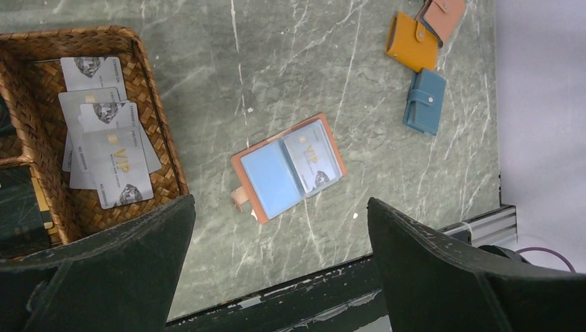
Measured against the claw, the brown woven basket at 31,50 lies left.
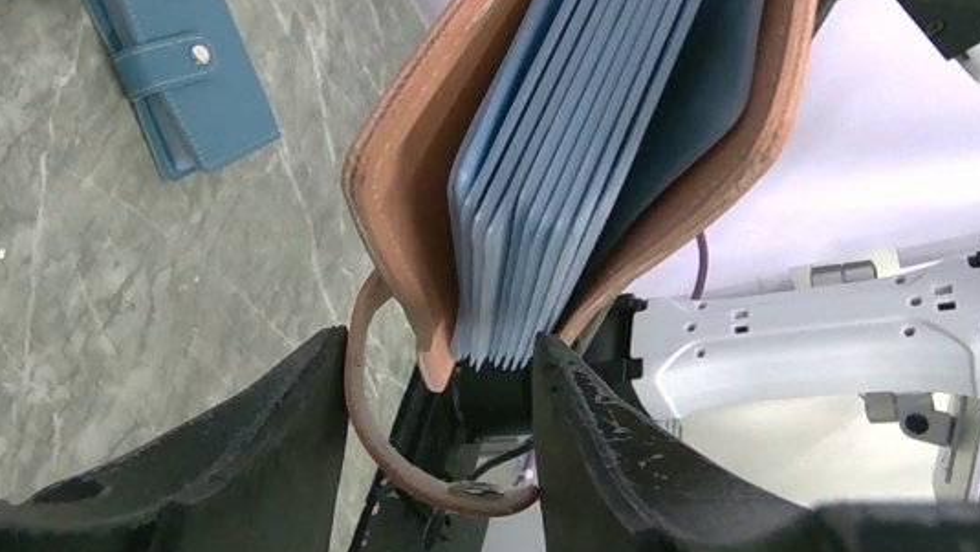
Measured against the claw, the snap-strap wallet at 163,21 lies left.
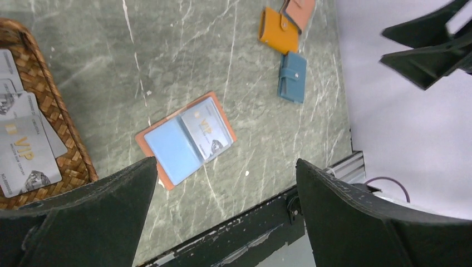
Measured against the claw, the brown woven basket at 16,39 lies left.
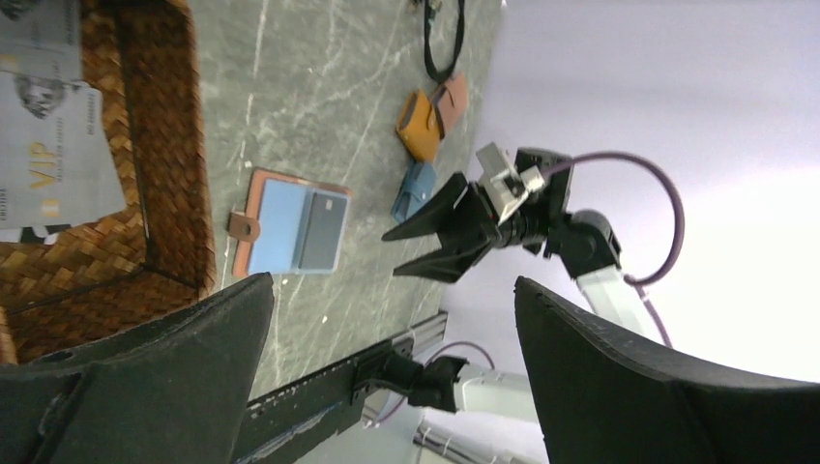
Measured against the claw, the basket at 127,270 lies left.
